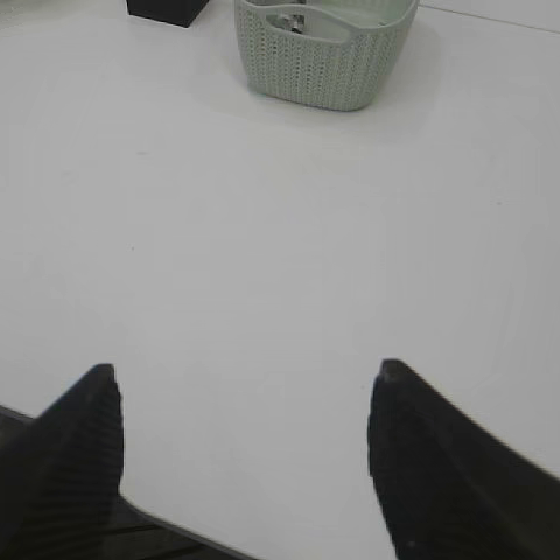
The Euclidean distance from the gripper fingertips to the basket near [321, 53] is 40.3 centimetres.
